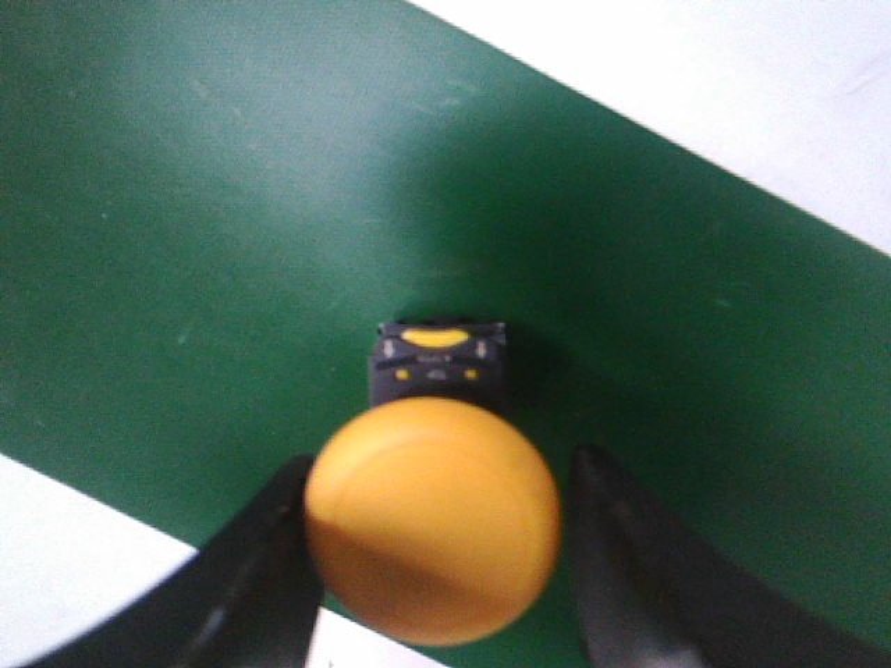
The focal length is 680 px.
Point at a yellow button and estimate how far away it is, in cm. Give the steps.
Pixel: (422, 337)
Endpoints: (401, 338), (468, 338)
Size in the image = 468 - 401 = 67 px
Real size ≈ 1.2 cm
Distance from the camera = focal length · real size / size in the image = 680 · 1.2 / 67 = 12.2 cm
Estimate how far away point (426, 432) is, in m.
0.097
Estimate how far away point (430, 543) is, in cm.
9.5
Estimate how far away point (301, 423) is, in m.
0.177
